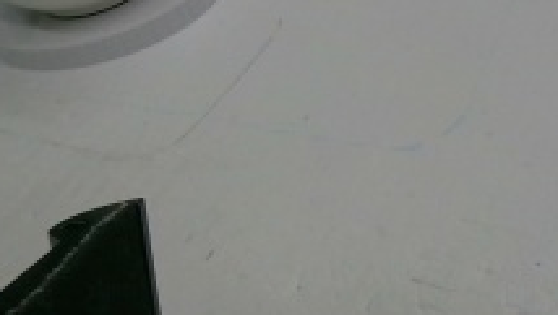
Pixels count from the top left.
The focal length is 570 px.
Pixel (x=455, y=66) is more remote from the camera than the white mat at (x=395, y=212) by 6cm.
In terms of distance to the camera, between pixel (x=392, y=27) and pixel (x=181, y=214) the larger belongs to pixel (x=392, y=27).
The camera's distance to pixel (x=102, y=121) is greater than its distance to pixel (x=371, y=141) by 6cm.
Between pixel (x=230, y=37) and pixel (x=215, y=141), the nearer to the camera turns out to be pixel (x=215, y=141).
